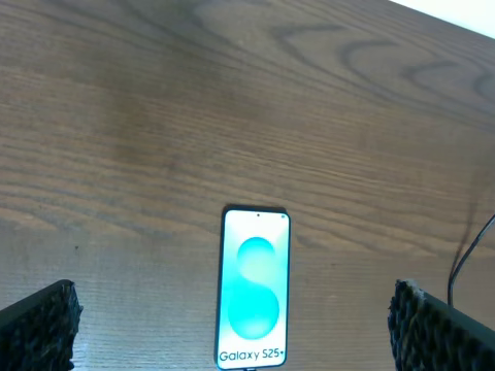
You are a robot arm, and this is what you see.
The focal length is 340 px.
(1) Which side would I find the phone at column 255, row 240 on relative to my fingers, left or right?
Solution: Right.
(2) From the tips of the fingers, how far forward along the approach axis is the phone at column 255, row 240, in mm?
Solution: 217 mm.
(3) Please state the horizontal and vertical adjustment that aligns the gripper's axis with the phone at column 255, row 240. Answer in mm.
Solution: Right 15 mm / down 132 mm.
